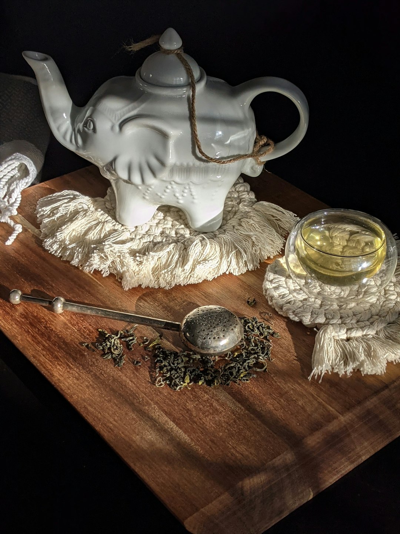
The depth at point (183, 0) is 38.9 in.
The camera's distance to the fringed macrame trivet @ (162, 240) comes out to 34.5 in.
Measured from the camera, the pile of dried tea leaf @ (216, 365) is 30.8 in away.
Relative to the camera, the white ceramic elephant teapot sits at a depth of 31.8 in.
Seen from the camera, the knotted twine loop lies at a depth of 31.7 in.
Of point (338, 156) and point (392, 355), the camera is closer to point (392, 355).
